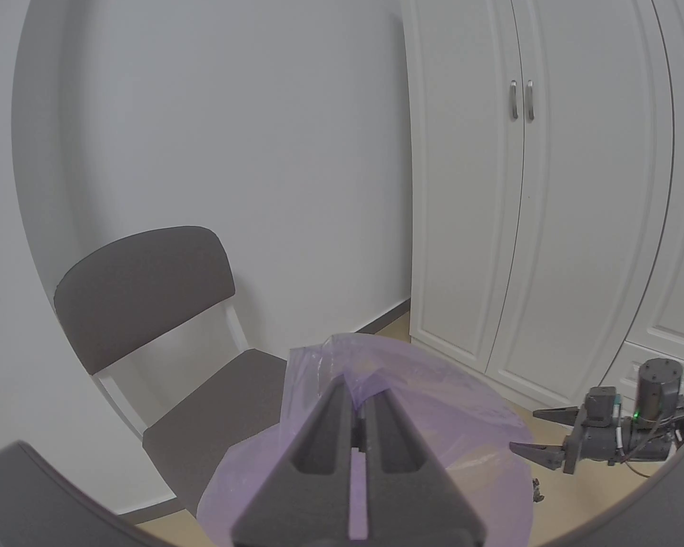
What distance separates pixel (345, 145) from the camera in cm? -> 87.4
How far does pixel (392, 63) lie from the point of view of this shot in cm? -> 87.1
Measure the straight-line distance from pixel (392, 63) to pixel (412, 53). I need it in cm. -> 31.2
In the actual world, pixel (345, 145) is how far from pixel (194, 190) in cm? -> 57.1
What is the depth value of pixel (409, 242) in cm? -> 130.9
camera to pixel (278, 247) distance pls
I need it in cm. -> 84.1
